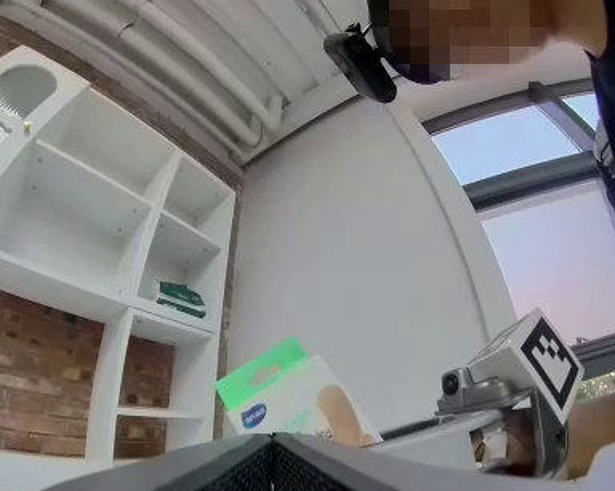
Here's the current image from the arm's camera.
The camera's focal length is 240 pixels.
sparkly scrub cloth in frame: False.
box visible: True.
